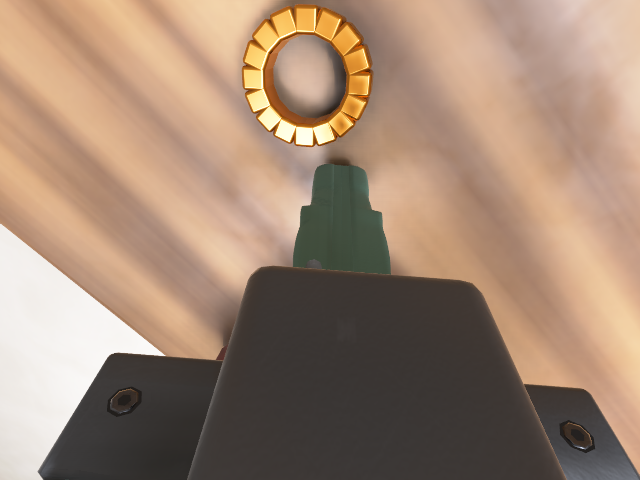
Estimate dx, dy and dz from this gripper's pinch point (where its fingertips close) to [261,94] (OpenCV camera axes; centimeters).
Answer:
(-3.1, -3.2, -1.5)

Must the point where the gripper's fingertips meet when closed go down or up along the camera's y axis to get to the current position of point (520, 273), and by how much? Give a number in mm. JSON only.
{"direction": "down", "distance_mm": 41}

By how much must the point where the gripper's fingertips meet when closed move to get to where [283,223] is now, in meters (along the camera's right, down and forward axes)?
(-0.027, 0.016, 0.027)

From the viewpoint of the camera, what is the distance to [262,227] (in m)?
0.197

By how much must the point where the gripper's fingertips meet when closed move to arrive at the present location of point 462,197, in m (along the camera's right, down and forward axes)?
(0.055, 0.006, 0.005)

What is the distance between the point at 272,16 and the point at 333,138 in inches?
1.90

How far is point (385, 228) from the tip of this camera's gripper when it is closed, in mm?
35

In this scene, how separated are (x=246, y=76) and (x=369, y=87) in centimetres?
4.8

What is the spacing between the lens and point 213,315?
0.762 ft

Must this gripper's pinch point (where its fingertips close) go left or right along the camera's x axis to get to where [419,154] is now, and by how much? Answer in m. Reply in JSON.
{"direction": "right", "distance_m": 0.034}

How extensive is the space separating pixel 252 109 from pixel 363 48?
0.160 feet

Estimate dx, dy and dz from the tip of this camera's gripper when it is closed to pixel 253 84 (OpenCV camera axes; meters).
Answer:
(-0.034, -0.036, -0.017)

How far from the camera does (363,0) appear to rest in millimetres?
142

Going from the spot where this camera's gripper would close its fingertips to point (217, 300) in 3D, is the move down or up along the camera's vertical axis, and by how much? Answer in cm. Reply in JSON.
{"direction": "down", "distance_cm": 6.0}

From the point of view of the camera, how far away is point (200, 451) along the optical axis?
0.104 feet

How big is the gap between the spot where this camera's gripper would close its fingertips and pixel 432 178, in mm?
41

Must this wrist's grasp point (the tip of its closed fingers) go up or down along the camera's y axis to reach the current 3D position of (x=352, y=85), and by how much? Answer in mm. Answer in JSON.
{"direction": "up", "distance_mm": 33}

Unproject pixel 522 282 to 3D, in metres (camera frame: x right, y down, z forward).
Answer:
(0.098, 0.021, 0.186)

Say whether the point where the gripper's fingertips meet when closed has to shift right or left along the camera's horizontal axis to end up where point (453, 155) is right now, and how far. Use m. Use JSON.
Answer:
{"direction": "right", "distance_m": 0.048}

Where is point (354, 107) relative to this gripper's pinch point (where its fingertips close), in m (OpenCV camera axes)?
(0.005, -0.026, -0.019)
